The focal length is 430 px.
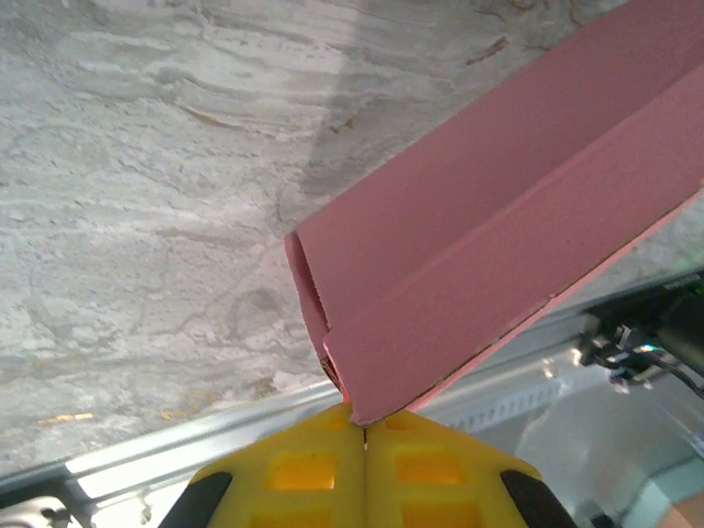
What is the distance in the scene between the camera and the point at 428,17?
193mm

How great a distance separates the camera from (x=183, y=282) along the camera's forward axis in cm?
21.9

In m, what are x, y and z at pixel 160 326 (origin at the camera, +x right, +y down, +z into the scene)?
(-0.105, 0.033, 0.228)

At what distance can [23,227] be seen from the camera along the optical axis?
180mm

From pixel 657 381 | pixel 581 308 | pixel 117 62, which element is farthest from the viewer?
pixel 657 381

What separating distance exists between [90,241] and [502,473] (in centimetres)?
19.7

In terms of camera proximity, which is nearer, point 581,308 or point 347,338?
point 347,338

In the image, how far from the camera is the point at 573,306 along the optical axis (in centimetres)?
35.6

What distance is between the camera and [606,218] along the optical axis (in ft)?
0.352

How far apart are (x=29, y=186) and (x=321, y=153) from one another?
0.123m

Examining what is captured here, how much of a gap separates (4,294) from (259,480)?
194mm

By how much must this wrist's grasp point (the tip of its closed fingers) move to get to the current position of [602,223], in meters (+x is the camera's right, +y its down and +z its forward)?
(0.059, -0.045, 0.013)

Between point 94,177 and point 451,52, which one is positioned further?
point 451,52

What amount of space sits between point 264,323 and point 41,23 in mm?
167

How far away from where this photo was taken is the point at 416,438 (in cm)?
7.3

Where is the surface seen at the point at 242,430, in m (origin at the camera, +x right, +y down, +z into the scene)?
(-0.079, 0.114, 0.294)

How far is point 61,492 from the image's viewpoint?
264 mm

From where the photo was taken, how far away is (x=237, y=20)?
168mm

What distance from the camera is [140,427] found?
261mm

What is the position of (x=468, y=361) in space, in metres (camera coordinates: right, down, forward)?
(0.024, 0.021, 0.092)

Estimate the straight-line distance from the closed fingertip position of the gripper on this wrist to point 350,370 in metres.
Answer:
0.012

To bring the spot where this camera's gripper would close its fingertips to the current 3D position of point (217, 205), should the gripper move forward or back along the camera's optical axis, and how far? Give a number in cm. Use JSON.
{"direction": "forward", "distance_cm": 11.2}

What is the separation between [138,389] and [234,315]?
0.072m

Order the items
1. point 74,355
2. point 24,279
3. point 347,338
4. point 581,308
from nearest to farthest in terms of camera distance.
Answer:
point 347,338 < point 24,279 < point 74,355 < point 581,308

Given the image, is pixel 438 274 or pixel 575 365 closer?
pixel 438 274

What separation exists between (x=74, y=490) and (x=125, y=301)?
14.9 centimetres

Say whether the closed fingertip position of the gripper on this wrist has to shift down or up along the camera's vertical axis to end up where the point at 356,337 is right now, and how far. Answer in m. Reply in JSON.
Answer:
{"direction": "up", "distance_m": 0.018}
